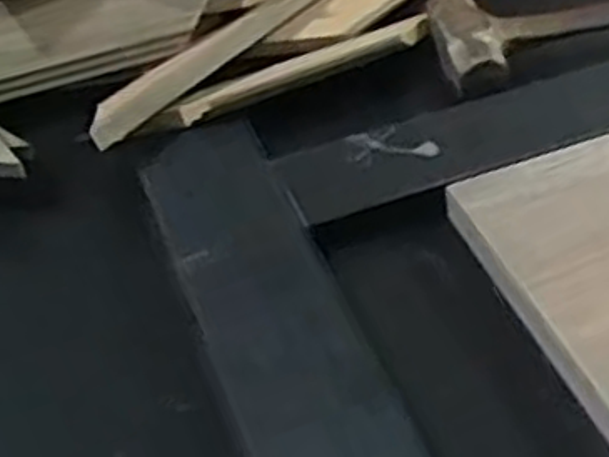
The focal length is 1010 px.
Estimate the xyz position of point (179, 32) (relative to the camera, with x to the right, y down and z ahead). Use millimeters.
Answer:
(-63, -101, 530)

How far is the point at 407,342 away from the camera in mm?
393

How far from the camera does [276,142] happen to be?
0.475 meters

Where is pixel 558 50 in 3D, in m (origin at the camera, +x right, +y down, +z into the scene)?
(0.130, -0.091, 0.508)

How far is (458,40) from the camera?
500 millimetres

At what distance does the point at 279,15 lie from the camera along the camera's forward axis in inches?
21.54

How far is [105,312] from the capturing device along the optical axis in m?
0.428

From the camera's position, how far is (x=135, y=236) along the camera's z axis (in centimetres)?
46.3

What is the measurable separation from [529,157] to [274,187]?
0.115 metres

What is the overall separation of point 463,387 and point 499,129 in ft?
0.473

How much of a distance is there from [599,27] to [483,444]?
0.258 m

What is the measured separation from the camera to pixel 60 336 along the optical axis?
421mm

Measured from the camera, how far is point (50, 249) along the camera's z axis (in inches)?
18.07

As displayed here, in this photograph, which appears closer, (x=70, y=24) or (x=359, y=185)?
(x=359, y=185)

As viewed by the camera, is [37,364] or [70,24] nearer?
[37,364]

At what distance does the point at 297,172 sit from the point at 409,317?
9.0 centimetres

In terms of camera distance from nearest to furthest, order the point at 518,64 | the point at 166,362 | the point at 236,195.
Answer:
1. the point at 166,362
2. the point at 236,195
3. the point at 518,64

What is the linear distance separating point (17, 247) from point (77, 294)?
42 millimetres

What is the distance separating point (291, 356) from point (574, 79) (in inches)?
8.59

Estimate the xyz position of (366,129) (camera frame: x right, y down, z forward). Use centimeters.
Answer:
(2.9, -4.7, 47.8)

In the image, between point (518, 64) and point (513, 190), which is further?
point (518, 64)

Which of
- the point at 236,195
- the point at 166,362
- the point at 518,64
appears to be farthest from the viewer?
the point at 518,64

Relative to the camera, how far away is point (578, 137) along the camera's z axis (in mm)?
458
